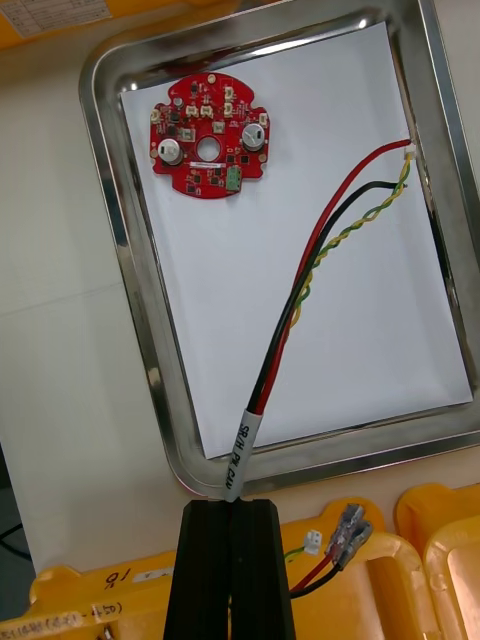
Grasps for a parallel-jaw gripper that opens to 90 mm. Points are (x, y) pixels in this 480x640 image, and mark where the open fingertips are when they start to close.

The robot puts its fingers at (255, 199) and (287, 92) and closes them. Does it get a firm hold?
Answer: No

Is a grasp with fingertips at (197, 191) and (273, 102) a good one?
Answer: Yes

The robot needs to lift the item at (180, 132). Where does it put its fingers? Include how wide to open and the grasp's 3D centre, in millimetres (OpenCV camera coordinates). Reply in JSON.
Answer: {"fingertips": [[163, 176], [190, 70]], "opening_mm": 84, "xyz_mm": [-42, -151, 303]}

